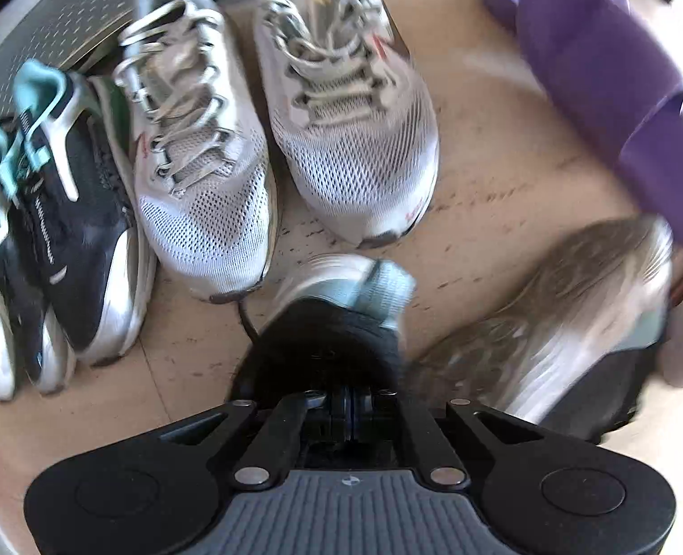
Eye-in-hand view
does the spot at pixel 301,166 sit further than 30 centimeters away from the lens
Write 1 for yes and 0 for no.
0
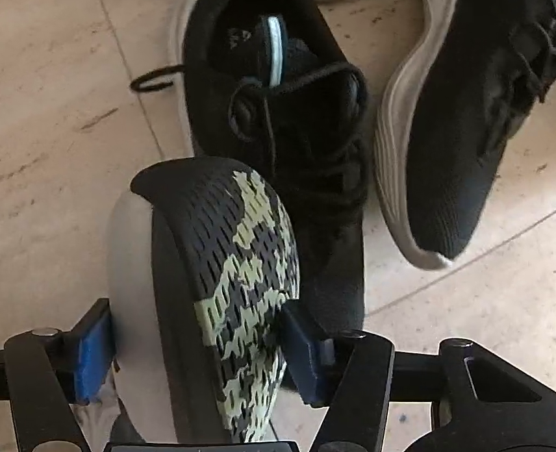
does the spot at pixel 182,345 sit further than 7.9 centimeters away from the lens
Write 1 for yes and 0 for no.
1
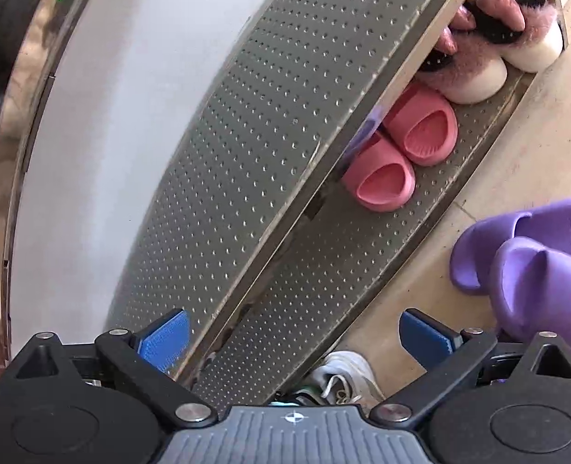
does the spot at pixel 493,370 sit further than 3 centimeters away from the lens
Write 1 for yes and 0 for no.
1
